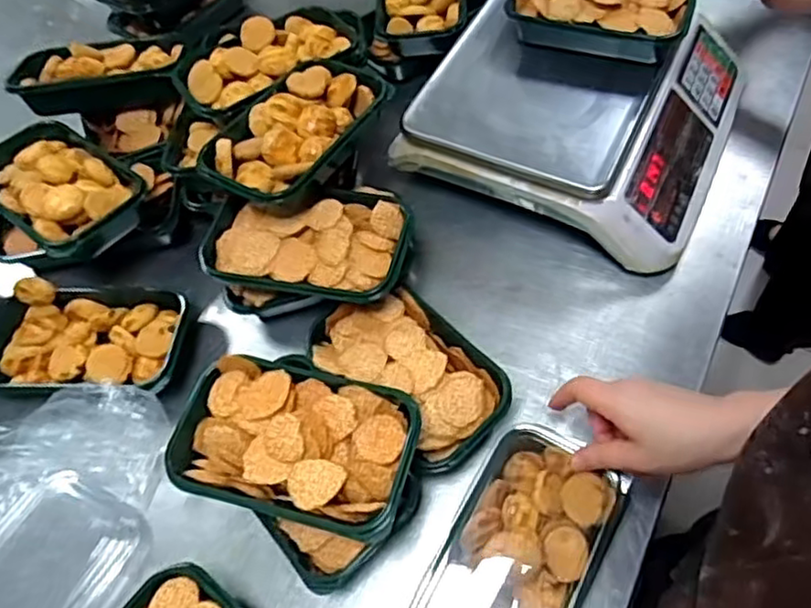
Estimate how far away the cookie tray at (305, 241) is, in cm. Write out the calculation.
Edge pixels: (201, 246), (411, 246)
Real span ~ 20.2 cm
Span in the image = 411 - 201 = 210 px
Focal length ~ 650 px
Depth = focal length * real span / span in the image = 650 * 20.2 / 210 = 62.5 cm
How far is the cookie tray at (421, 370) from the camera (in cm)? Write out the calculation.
Edge pixels: (335, 308), (480, 445)
Real span ~ 18.5 cm
Span in the image = sqrt((480 - 335)**2 + (445 - 308)**2) = 199 px
Depth = focal length * real span / span in the image = 650 * 18.5 / 199 = 60.4 cm
